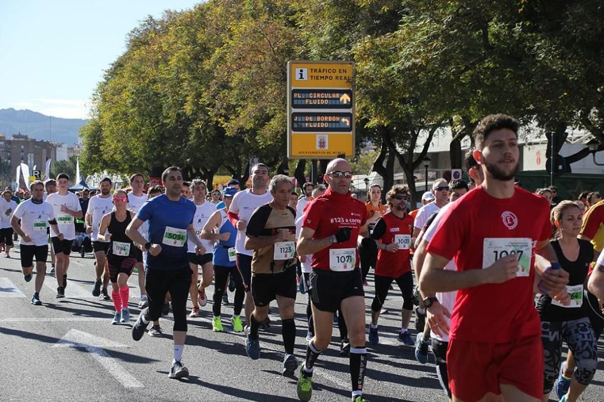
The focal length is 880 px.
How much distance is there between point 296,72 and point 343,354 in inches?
588

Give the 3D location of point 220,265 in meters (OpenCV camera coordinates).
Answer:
(-1.05, 0.83, 11.31)

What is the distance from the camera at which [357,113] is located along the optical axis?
2566 centimetres

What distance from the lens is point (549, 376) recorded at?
5922 mm

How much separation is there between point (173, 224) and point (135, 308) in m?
5.06

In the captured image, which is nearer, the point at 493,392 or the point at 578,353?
the point at 493,392

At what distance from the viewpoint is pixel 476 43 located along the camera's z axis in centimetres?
1850

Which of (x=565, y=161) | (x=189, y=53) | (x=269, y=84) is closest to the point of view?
(x=565, y=161)

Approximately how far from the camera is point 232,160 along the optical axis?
48.2 meters

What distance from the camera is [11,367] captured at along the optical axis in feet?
28.1

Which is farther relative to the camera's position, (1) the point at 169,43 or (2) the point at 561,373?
(1) the point at 169,43

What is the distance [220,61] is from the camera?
4259cm

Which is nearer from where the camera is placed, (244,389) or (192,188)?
(244,389)

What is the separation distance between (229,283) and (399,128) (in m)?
19.7

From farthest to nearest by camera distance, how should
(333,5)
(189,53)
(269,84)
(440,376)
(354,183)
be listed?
(354,183)
(189,53)
(269,84)
(333,5)
(440,376)

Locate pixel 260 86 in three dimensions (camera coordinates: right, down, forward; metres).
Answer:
(-1.61, -4.41, 33.91)

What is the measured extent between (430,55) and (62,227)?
8.56 metres

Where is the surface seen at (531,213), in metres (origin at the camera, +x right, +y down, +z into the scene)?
(1.10, 0.06, 4.22)

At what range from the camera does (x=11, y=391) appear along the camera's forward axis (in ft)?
24.3

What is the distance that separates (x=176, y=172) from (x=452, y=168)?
25498 mm

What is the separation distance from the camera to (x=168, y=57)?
177 feet

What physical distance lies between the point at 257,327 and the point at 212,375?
73cm

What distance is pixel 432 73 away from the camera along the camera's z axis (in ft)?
63.4
